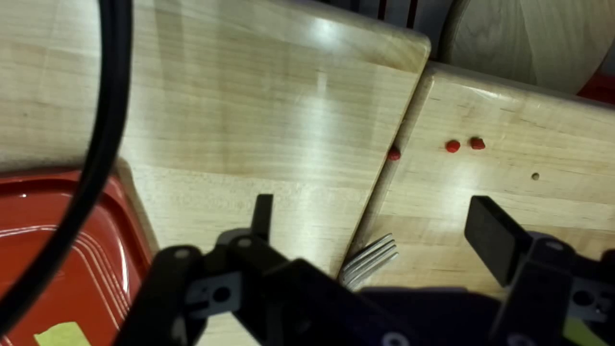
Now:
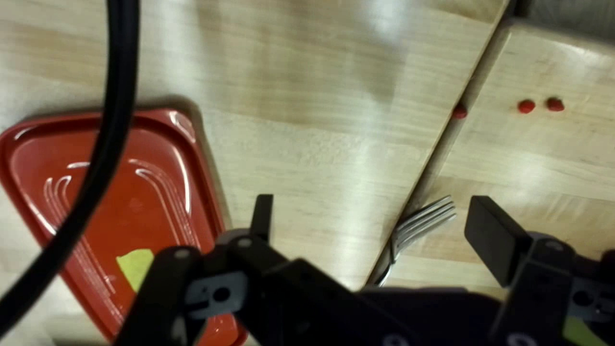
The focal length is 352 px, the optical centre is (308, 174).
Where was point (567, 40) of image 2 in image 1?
[481, 87]
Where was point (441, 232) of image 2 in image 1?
[386, 268]
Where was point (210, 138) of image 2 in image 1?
[141, 194]
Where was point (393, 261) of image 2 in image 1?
hidden
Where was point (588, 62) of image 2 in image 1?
[501, 105]
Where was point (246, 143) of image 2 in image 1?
[182, 197]
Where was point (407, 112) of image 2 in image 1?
[345, 156]
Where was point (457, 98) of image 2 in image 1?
[390, 141]
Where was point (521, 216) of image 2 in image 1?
[457, 245]
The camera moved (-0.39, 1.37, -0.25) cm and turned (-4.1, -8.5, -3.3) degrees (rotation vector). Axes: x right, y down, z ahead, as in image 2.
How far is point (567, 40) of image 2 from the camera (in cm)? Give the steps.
Same point in image 1: (481, 87)
Lens distortion: small
Without the rotation = (481, 87) rotated by (4.1, 8.5, 3.3) degrees = (562, 63)
Shift in y = 63 - 40 = 23 px
Pixels from centre = 63 - 174 = -111 px
Depth = (focal length · move down - pixels from centre · move ahead) / shift = (352 · 1.37 - (-111) · (-0.25)) / 23 = (482.24 - 27.75) / 23 = 454.49 / 23 = 19.8 cm
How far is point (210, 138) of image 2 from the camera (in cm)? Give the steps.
Same point in image 1: (141, 194)
Lens distortion: small
Without the rotation = (141, 194) rotated by (4.1, 8.5, 3.3) degrees = (201, 161)
Shift in y = 161 - 138 = 23 px
Pixels from centre = 161 - 174 = -13 px
Depth = (focal length · move down - pixels from centre · move ahead) / shift = (352 · 1.37 - (-13) · (-0.25)) / 23 = (482.24 - 3.25) / 23 = 478.99 / 23 = 20.8 cm
